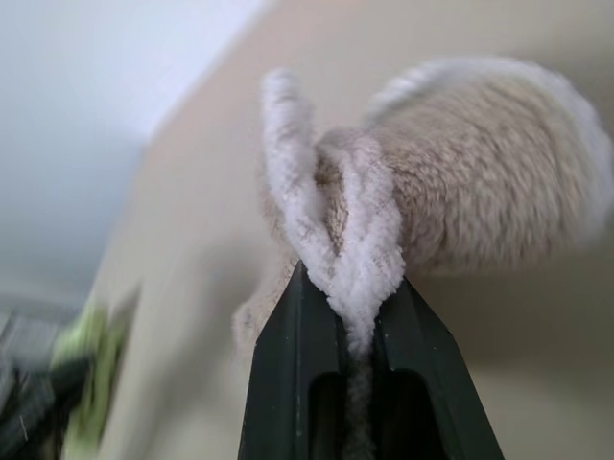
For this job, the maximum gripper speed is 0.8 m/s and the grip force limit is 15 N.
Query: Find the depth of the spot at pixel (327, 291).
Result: 0.066 meters
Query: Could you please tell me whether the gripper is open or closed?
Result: Closed on an item
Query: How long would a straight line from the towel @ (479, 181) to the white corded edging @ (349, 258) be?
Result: 0.034 meters
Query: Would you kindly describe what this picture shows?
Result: A dark gripper is pinching the pale edge of a fuzzy beige cloth above a light-coloured surface, with a blurry green object off to the left.
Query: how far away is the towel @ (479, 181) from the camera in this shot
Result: 0.077 meters
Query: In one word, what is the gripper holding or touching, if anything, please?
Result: Cloth
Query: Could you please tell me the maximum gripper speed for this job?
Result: The maximum gripper speed is 0.8 m/s.
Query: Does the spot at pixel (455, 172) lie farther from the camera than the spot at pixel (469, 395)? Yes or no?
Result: Yes
